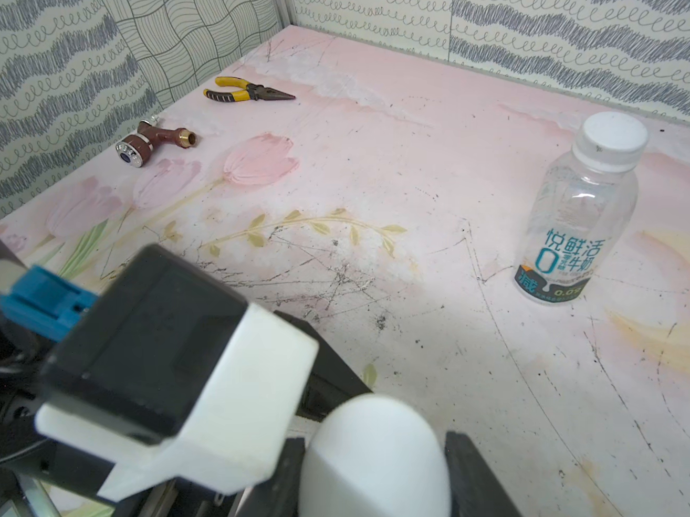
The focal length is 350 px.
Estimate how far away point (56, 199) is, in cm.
50.3
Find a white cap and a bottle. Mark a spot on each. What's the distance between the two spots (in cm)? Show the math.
White cap: pixel (613, 136), depth ≈ 22.8 cm
Bottle: pixel (584, 204), depth ≈ 25.0 cm
Gap in the image plane ≈ 3.8 cm
Depth gap = 25.0 − 22.8 = 2.2 cm
Straight-line distance = √(gap in the image plane² + depth gap²) = √(3.8² + 2.2²) = 4.4 cm
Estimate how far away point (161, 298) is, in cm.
7.0
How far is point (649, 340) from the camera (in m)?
0.315
